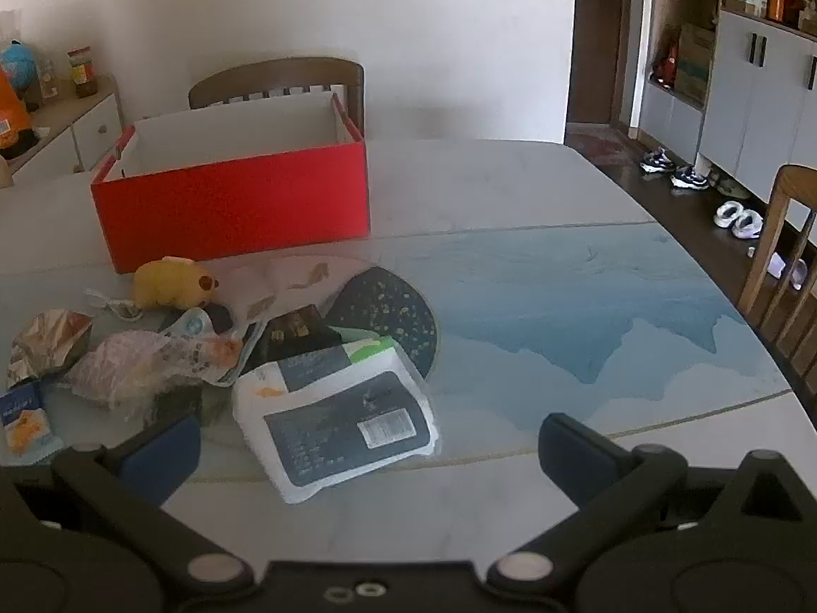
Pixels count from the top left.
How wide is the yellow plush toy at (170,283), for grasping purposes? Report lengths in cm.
4.5 cm
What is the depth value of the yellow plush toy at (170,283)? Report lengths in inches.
17.3 in
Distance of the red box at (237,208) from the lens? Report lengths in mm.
509 mm
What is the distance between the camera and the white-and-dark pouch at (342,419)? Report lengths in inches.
12.1 in
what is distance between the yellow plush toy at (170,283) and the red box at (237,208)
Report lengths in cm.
11.2 cm
